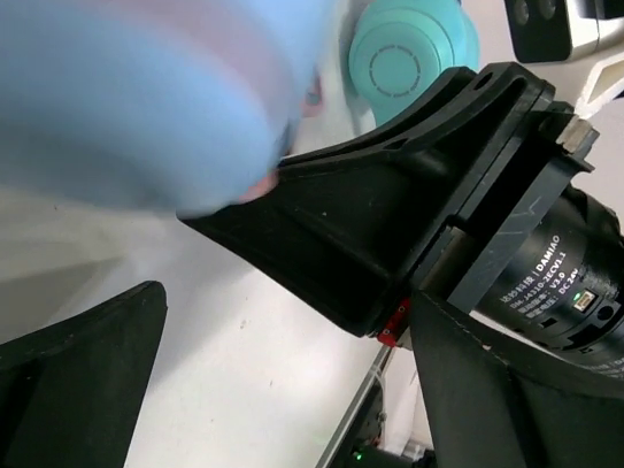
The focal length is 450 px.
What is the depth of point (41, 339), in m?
0.10
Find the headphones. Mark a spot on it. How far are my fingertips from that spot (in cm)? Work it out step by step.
Where the fingertips would meet: pixel (285, 296), depth ≈ 14.9 cm
Headphones: pixel (414, 33), depth ≈ 27.2 cm
Ahead = object depth − fingertip depth = 27.2 − 14.9 = 12.3 cm
Right of the fingertips ≈ 7.3 cm
Down from the fingertips ≈ -14.5 cm
Total distance = √(ahead² + right² + down²) = √(12.3² + 7.3² + (-14.5)²) = 20.4 cm
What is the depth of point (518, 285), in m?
0.16
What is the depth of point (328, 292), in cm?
15.5
